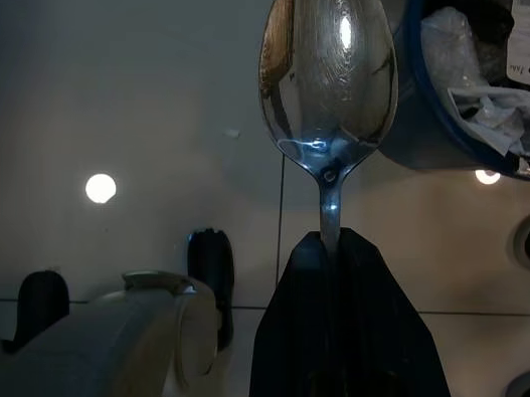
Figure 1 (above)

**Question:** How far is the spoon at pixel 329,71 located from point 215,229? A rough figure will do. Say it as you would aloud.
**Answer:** Fifty-three centimetres

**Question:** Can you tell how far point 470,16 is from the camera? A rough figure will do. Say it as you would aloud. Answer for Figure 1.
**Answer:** Thirty-eight centimetres

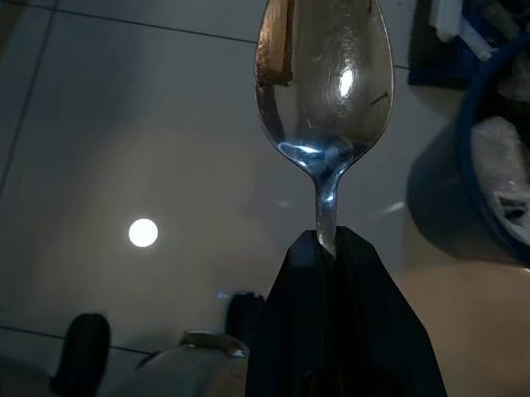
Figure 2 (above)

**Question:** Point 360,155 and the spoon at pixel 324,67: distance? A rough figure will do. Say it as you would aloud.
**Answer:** Three centimetres

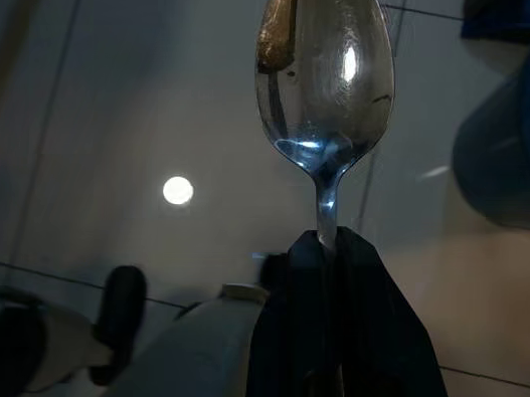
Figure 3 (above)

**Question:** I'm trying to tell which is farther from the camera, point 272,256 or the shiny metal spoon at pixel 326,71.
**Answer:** Point 272,256

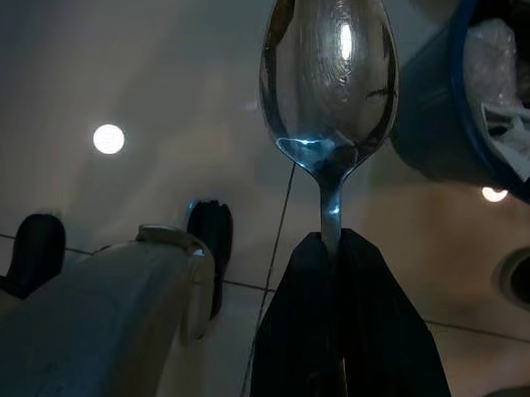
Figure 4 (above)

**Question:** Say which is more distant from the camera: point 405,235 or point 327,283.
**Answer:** Point 405,235

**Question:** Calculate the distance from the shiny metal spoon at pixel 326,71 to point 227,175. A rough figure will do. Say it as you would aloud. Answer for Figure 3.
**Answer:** Fifty-four centimetres

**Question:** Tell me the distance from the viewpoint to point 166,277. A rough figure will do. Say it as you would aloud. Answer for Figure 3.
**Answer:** Sixty-five centimetres

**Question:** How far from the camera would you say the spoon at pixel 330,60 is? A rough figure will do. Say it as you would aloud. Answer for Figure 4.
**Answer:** Eleven centimetres

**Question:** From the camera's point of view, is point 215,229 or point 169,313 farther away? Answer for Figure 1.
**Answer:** Point 215,229

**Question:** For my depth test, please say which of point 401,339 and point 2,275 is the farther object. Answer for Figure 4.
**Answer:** Point 2,275

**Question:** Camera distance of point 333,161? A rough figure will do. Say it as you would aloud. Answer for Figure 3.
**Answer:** Eleven centimetres

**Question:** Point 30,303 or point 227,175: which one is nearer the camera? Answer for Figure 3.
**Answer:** Point 30,303

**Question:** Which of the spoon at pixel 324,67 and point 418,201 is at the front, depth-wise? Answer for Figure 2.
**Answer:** The spoon at pixel 324,67

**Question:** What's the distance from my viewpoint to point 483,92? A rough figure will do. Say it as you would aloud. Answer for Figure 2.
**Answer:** Forty centimetres

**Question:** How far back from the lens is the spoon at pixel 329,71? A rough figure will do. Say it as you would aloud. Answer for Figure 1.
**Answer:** Eleven centimetres

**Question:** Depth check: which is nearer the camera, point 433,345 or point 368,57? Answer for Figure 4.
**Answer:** Point 433,345

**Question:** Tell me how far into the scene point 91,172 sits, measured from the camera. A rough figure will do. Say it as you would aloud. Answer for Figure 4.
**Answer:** Sixty-two centimetres

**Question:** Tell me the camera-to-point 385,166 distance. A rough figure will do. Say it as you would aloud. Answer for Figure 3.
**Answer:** Sixty-three centimetres

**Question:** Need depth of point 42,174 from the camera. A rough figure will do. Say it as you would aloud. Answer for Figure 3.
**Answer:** Sixty-nine centimetres

